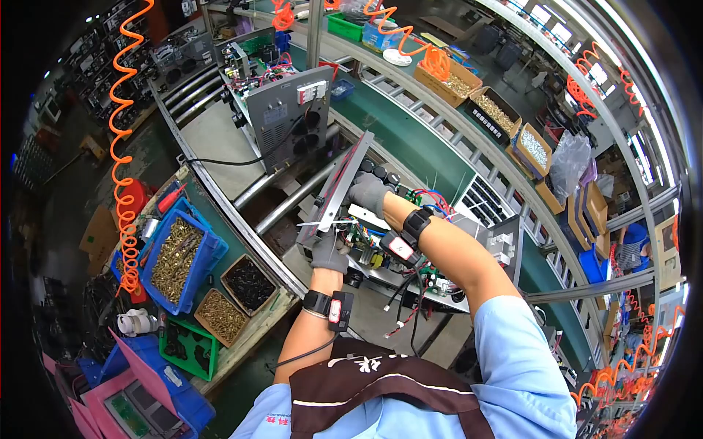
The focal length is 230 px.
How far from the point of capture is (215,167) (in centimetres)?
82.5

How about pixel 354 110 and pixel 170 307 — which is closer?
pixel 170 307

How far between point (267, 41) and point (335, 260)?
0.956 metres

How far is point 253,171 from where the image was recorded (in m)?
0.843

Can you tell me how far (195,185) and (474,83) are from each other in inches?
46.28

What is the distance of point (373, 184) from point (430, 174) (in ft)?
2.357

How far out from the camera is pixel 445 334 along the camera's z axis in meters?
0.749

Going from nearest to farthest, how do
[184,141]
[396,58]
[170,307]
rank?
[170,307]
[396,58]
[184,141]

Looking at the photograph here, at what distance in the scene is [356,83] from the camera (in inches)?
43.10

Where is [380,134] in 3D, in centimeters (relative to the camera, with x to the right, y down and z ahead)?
(13.2, -44.3, 101.5)

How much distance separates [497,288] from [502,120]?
0.660 meters

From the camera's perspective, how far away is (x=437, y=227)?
1.093 feet

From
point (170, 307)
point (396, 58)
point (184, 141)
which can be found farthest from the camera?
point (184, 141)

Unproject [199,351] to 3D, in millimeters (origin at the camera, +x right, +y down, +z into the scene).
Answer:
(-562, 461, 590)

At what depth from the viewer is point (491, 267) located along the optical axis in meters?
0.272

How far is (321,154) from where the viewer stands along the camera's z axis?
65.28 inches

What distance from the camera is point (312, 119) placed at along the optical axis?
70.8 centimetres

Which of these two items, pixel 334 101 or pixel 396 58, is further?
pixel 334 101

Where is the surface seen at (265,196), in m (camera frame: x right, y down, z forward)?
(-0.588, -0.205, 1.439)

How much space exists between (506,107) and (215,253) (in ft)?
3.867

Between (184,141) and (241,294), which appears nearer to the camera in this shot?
(241,294)

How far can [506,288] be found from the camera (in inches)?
10.01

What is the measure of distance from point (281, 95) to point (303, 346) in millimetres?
604
